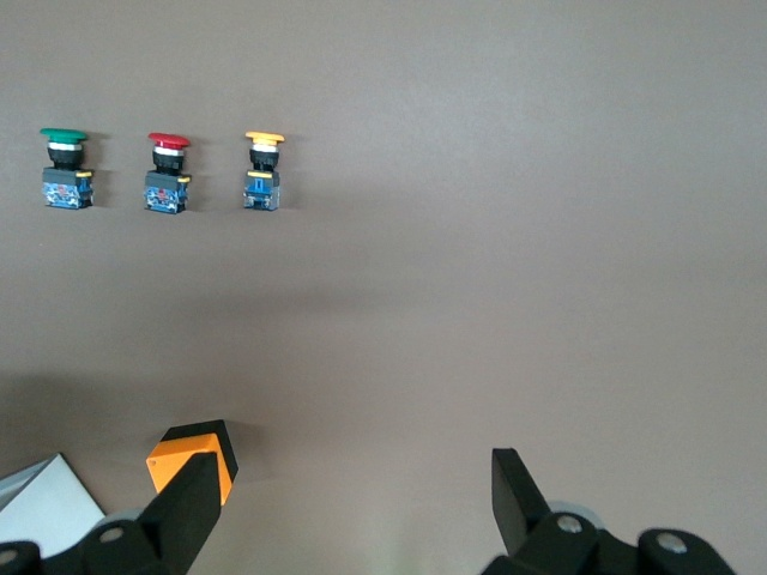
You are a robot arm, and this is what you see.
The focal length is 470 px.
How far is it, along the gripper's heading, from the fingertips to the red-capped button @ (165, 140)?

316 mm

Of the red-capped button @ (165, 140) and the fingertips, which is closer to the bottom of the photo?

the fingertips

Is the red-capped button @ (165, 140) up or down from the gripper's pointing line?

up

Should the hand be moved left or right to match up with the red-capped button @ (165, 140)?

left

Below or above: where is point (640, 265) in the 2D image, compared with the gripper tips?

above

